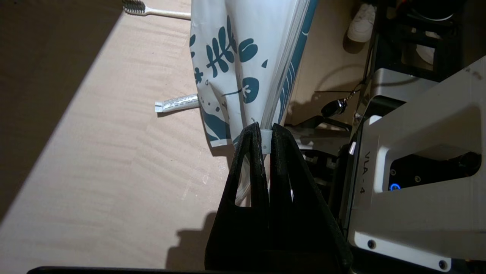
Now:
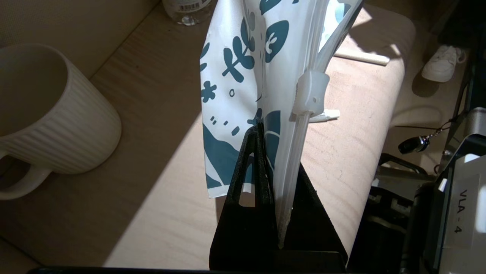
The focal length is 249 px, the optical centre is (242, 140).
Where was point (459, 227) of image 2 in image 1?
[363, 188]
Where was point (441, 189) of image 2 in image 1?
[351, 153]
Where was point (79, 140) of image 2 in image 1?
out of view
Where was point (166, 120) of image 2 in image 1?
[20, 126]
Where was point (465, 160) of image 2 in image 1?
[370, 122]
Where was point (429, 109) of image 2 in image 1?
[358, 66]
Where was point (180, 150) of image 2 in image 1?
[42, 161]
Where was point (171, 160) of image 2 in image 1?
[31, 175]
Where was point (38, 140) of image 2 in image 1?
out of view
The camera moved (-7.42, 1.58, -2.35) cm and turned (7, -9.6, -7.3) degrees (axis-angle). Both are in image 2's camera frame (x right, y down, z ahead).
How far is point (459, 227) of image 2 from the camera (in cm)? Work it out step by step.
In image 1: (363, 188)
Lens distortion: small
Without the rotation = (363, 188) rotated by (-7, 9.6, 7.3) degrees = (415, 248)
Parallax in x = 415 - 459 = -44 px
Pixels from centre = 415 - 242 = 173 px
Depth = (focal length · move right - pixels from centre · move ahead) / parallax = (249 · (-7.42) - 173 · (-2.35)) / (-44) = (-1847.58 - (-406.55)) / (-44) = -1441.03 / (-44) = 32.8 cm
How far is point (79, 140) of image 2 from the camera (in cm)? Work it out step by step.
In image 1: out of view, so can't triangulate
Depth ≈ 21.3 cm
